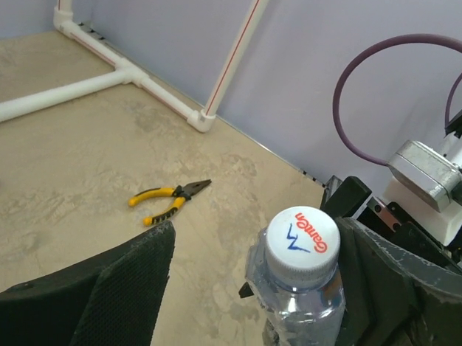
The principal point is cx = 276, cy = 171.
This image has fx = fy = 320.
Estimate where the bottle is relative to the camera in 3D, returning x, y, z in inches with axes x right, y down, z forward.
[0.2, 1.5, 4.9]
